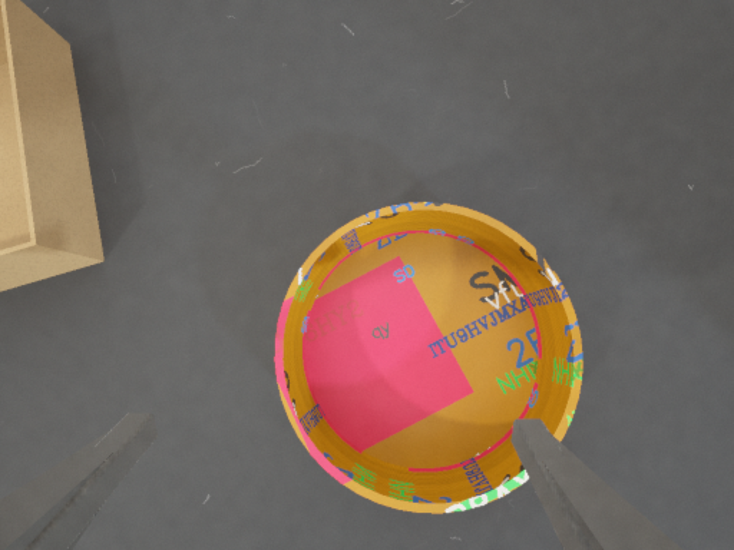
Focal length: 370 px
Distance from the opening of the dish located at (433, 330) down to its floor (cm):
3
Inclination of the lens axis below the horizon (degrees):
80
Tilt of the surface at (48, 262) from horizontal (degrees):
90
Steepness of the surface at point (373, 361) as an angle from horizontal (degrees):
0
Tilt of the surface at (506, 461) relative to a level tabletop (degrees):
89
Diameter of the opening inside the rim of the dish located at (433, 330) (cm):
9
